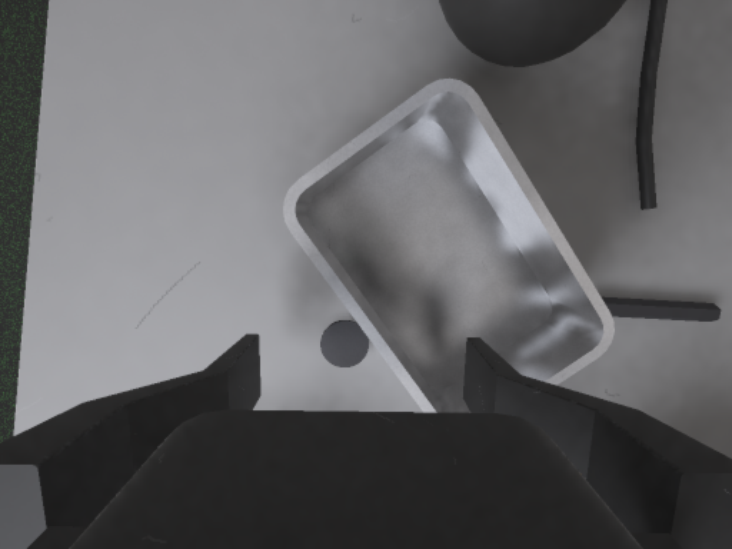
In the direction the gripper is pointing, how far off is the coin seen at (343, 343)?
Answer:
2.1 cm
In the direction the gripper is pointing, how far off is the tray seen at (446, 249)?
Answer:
2.2 cm
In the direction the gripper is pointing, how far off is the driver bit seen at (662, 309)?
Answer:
2.1 cm
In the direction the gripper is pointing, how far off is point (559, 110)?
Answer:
2.8 cm
